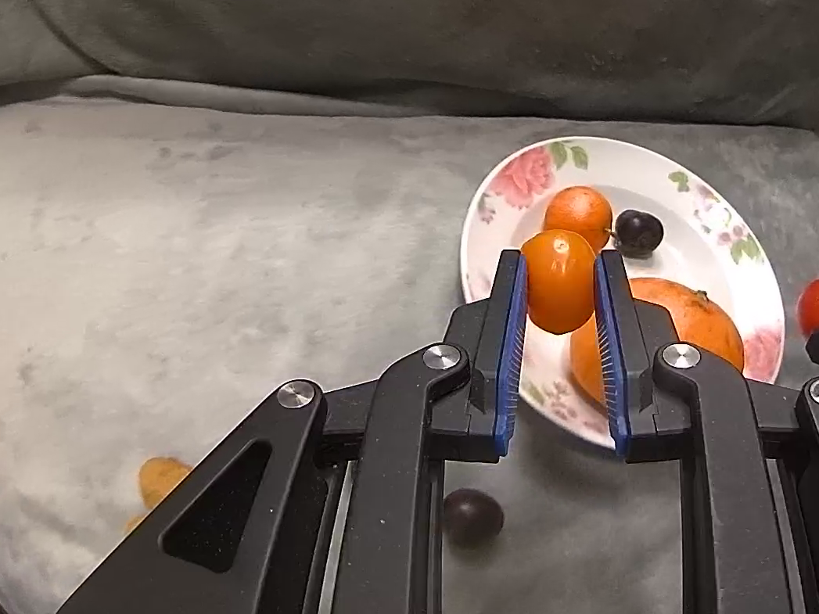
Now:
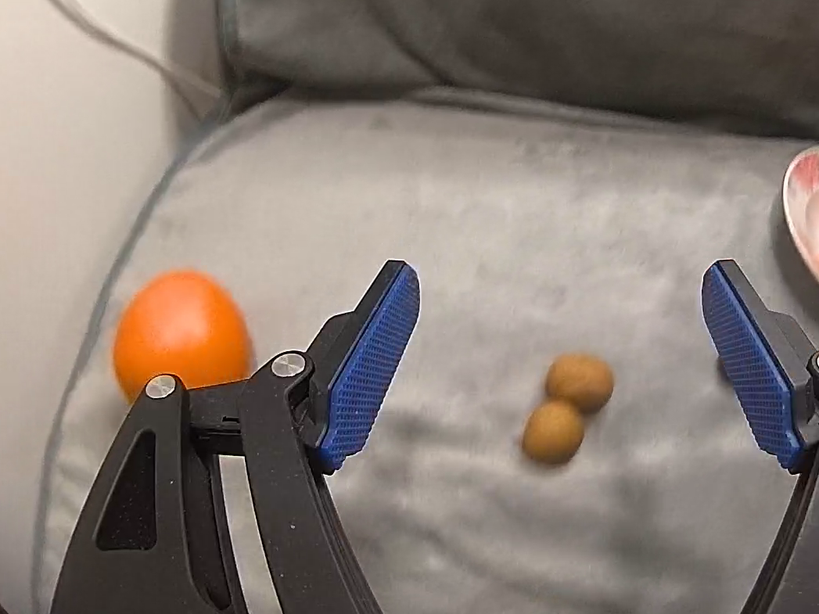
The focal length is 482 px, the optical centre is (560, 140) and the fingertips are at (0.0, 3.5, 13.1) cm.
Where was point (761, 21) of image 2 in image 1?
out of view
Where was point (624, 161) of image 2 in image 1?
[275, 163]
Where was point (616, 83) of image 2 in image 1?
[275, 55]
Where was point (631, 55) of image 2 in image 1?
[278, 17]
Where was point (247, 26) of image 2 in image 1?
out of view
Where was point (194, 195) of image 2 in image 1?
out of view
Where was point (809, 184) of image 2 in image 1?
[524, 194]
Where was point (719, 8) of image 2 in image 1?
out of view
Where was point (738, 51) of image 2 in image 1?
[430, 6]
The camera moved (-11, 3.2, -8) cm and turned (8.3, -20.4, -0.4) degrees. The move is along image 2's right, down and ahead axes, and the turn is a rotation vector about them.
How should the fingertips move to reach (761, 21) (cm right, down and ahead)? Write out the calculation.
Same point in image 1: out of view, so can't triangulate
Depth by eye: about 32.1 cm
Right of the camera: about 14.6 cm
Down from the camera: about -8.7 cm
From the fingertips = (right, down, depth) - fingertips = (14.6, -8.7, 32.1) - (0.0, 3.5, 13.1) = (14.6, -12.2, 19.0) cm
Is that point where the fingertips would close? no
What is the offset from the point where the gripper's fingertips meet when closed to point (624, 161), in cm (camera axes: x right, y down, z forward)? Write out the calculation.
Same point in image 1: (275, 163)
Lens distortion: too large to triangulate
Depth by eye: about 33.5 cm
Right of the camera = (x - centre x) * depth / focal length = (624 - 560) * 33.5 / 482 = 4.4 cm
Down from the camera = (y - centre y) * depth / focal length = (161 - 140) * 33.5 / 482 = 1.5 cm
From the fingertips = (right, down, depth) - fingertips = (4.4, 1.5, 33.5) - (0.0, 3.5, 13.1) = (4.4, -2.0, 20.4) cm
Is that point where the fingertips would close? no
